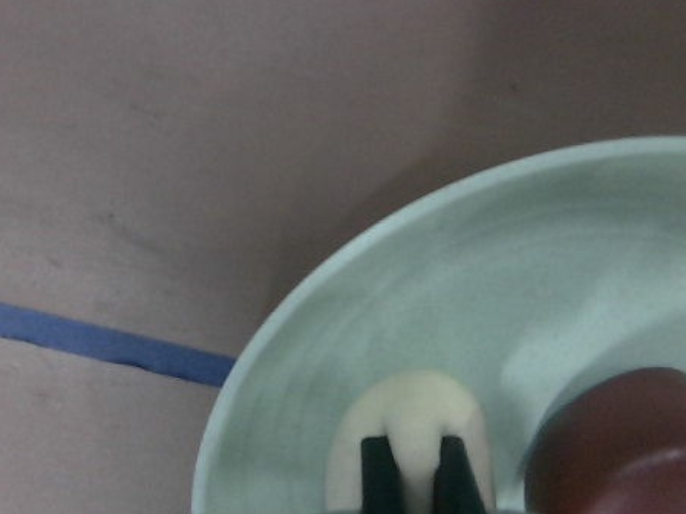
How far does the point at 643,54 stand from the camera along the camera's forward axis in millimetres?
149

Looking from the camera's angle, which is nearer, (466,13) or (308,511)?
(466,13)

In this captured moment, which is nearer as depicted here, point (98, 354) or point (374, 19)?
point (374, 19)

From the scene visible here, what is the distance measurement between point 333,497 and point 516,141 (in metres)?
0.10

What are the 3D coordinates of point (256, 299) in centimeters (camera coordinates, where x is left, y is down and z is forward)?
(2.1, 1.0, 17.4)

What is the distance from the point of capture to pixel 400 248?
15.6cm

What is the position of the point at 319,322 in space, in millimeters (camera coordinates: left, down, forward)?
(5, 15, 165)

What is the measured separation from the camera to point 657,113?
155 millimetres

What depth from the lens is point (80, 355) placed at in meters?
0.18

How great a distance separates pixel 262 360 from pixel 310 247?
0.03 m

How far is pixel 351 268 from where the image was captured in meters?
0.15

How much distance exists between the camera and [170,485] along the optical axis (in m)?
0.20

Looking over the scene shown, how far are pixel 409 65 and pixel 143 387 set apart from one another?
106mm

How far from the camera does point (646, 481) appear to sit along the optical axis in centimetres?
15.5

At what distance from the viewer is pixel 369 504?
13.0cm

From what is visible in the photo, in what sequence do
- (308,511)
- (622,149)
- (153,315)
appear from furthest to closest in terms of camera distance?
(308,511)
(153,315)
(622,149)

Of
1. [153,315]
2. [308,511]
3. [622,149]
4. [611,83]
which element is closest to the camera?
[622,149]

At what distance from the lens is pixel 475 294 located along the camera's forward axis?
0.562 ft

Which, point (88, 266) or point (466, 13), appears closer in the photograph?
point (466, 13)

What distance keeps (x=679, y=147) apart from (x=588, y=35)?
0.03 m

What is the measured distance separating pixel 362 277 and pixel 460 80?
48 mm

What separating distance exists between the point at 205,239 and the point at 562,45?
91 mm

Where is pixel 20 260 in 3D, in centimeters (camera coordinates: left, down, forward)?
(7.6, 0.1, 17.0)
